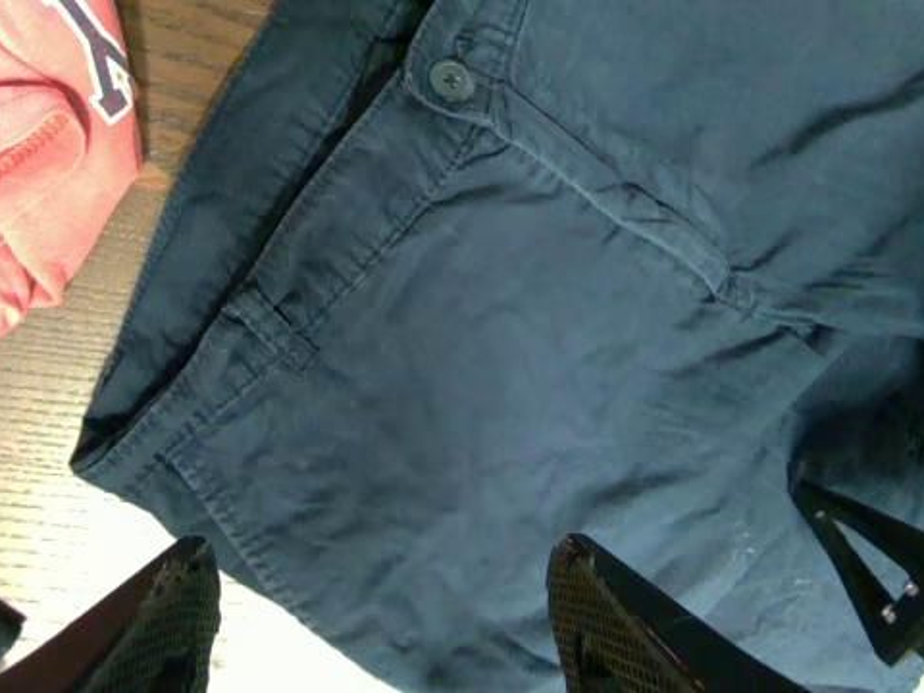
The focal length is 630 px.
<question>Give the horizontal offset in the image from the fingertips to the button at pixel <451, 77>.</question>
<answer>1.0 inches right</answer>
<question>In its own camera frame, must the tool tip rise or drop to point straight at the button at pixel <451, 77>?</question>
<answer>Up</answer>
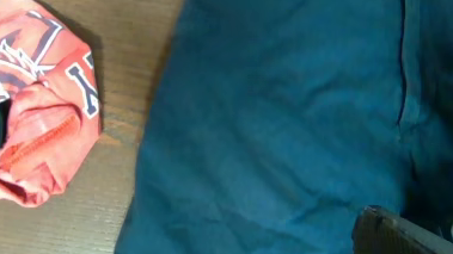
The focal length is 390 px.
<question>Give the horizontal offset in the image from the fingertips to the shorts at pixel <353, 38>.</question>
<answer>6.9 inches right</answer>
